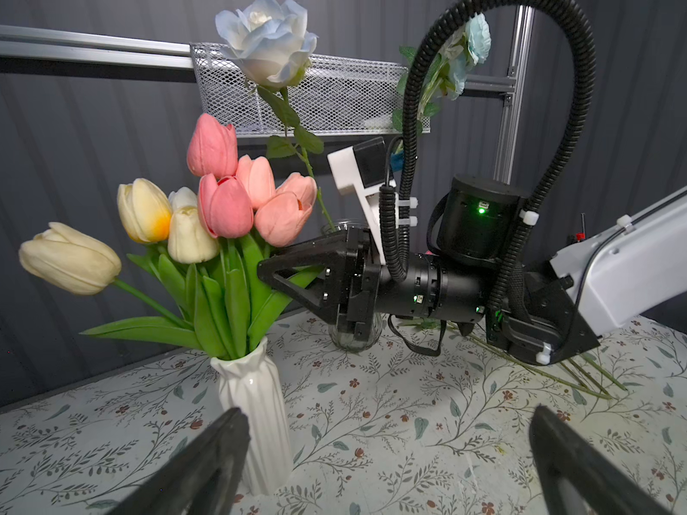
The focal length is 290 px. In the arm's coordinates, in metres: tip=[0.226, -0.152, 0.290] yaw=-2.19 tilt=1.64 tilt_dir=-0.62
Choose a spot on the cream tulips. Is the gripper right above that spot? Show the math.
Cream tulips: pixel (69, 258)
Going straight down, the gripper lands: below the picture
Gap right in the picture ≈ -0.194 m
Gap up in the picture ≈ 0.093 m
Picture right, in the arm's axes = (cos(yaw), sin(yaw)) = (cos(-2.19), sin(-2.19)) = (-0.580, -0.814)
Picture up, in the arm's axes = (-sin(yaw), cos(yaw)) = (0.814, -0.580)
Move = gap right × picture right + gap up × picture up = -0.194 × (-0.580, -0.814) + 0.093 × (0.814, -0.580) = (0.188, 0.104) m
Goal = tip + move = (0.226, -0.152) + (0.188, 0.104) = (0.414, -0.048) m
Distance to move = √(0.188² + 0.104²) = 0.215 m
Lined up (within 0.02 m)? 0.215 ≥ 0.02, so no
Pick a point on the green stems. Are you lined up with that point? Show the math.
Green stems: pixel (237, 307)
Going straight down, the gripper lands: below the picture
Gap right in the picture ≈ -0.127 m
Gap up in the picture ≈ 0.138 m
Picture right, in the arm's axes = (cos(yaw), sin(yaw)) = (cos(-2.19), sin(-2.19)) = (-0.580, -0.814)
Picture up, in the arm's axes = (-sin(yaw), cos(yaw)) = (0.814, -0.580)
Move = gap right × picture right + gap up × picture up = -0.127 × (-0.580, -0.814) + 0.138 × (0.814, -0.580) = (0.186, 0.023) m
Goal = tip + move = (0.226, -0.152) + (0.186, 0.023) = (0.412, -0.129) m
Distance to move = √(0.186² + 0.023²) = 0.187 m
Lined up (within 0.02 m)? 0.187 ≥ 0.02, so no
